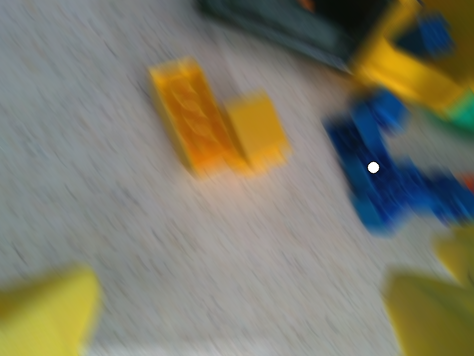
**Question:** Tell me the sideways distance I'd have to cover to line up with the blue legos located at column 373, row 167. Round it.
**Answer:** 11 cm to the right

